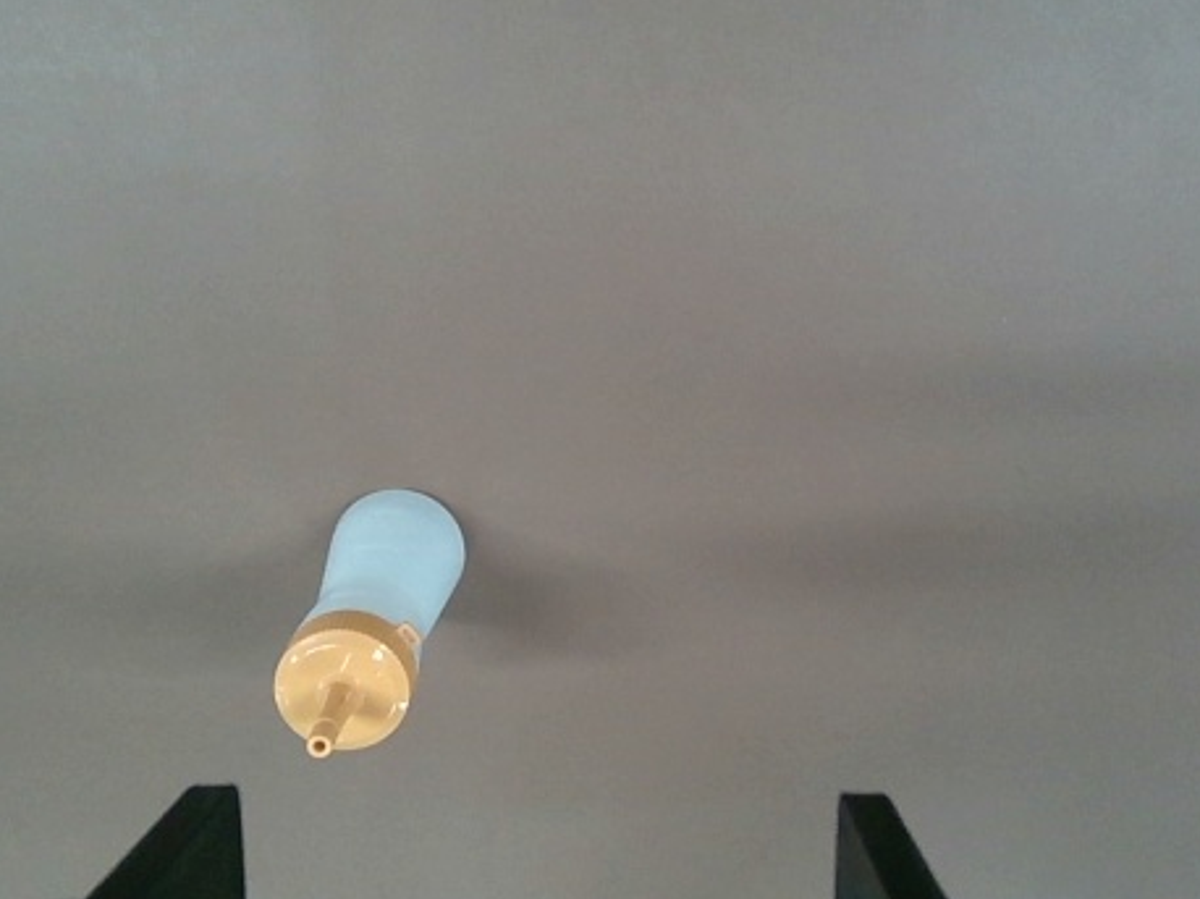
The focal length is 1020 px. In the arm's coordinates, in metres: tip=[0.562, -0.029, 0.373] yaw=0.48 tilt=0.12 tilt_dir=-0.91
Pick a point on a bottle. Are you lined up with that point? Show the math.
Bottle: pixel (349, 664)
Going straight down, the gripper lands at: (570, 393)
Error right in the image ~ -0.085 m
Error up in the image ~ -0.075 m
Image right, in the arm's axes = (cos(yaw), sin(yaw)) = (cos(0.48), sin(0.48)) = (0.887, 0.462)
Image up, in the arm's axes = (-sin(yaw), cos(yaw)) = (-0.462, 0.887)
Move = error right * image right + error up * image up = -0.085 * (0.887, 0.462) + (-0.075) * (-0.462, 0.887) = (-0.041, -0.106) m
New position = tip + move = (0.562, -0.029) + (-0.041, -0.106) = (0.521, -0.135) m
Distance to move = sqrt((-0.041)**2 + (-0.106)**2) = 0.114 m
Lined up (within 0.02 m)? 0.114 >= 0.02, so no
